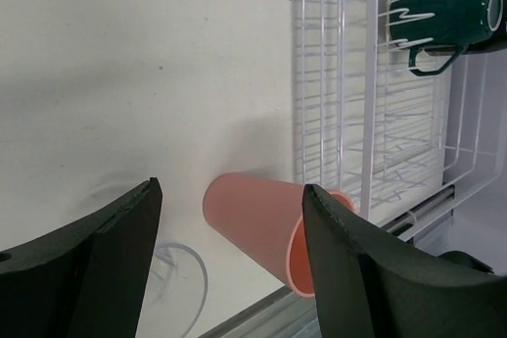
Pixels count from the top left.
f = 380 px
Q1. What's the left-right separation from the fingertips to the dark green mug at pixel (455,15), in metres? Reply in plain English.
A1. Around 0.249 m right.

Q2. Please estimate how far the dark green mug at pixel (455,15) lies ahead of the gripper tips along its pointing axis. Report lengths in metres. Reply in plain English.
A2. It's 0.325 m.

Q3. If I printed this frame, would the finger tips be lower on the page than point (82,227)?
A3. No.

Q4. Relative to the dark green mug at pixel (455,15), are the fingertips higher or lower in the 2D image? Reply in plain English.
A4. The fingertips are lower in the 2D image.

